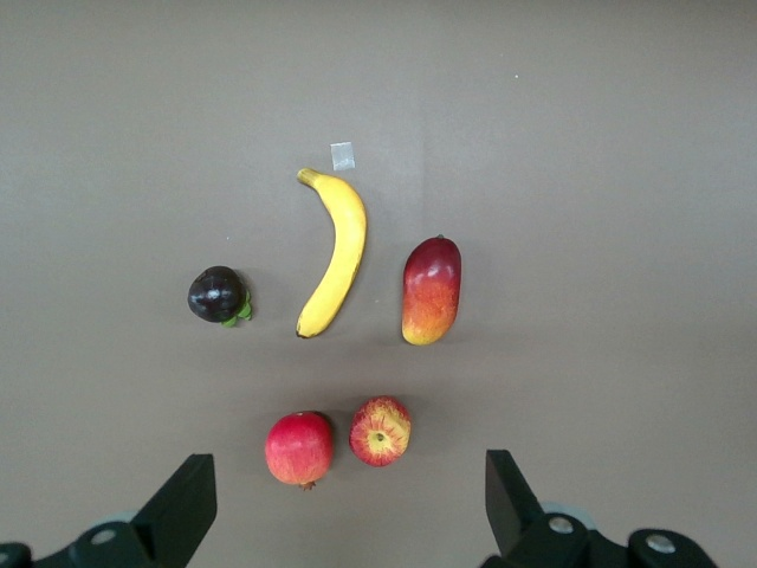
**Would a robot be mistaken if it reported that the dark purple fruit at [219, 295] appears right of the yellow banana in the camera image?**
yes

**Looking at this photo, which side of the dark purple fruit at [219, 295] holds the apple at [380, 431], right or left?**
right

